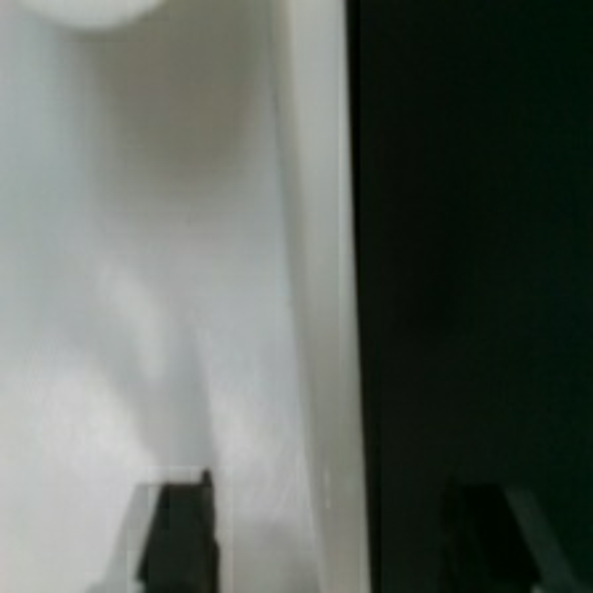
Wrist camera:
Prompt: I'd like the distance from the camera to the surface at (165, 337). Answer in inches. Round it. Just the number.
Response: 3

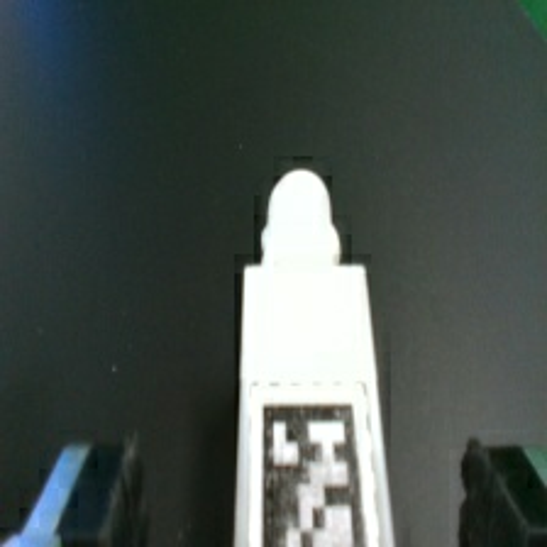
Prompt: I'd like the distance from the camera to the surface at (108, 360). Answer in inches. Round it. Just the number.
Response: 5

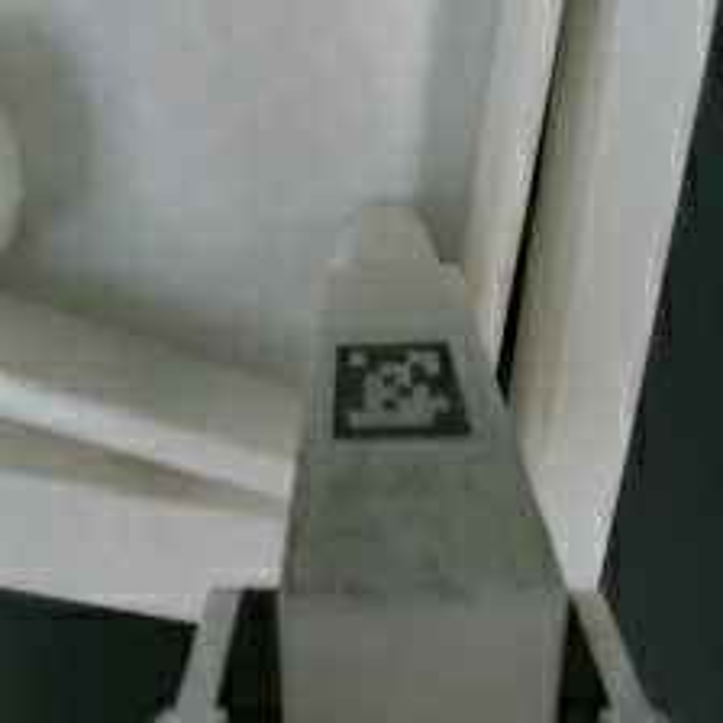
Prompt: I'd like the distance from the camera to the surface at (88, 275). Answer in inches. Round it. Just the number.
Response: 6

